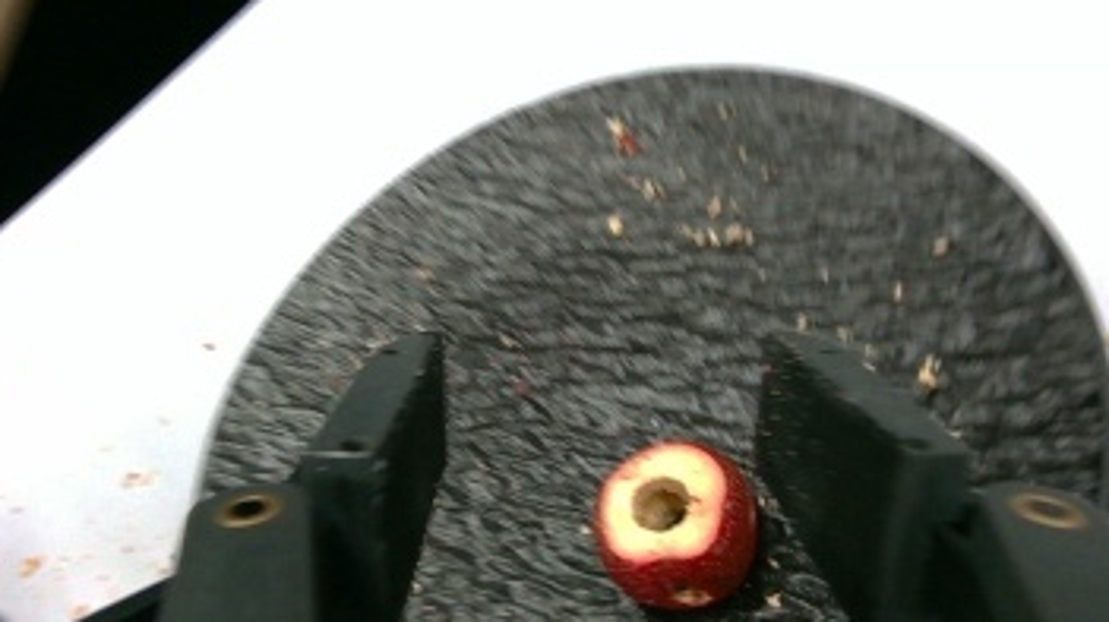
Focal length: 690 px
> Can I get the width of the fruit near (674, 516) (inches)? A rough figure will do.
1 inch
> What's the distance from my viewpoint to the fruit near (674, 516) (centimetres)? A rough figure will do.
13 centimetres
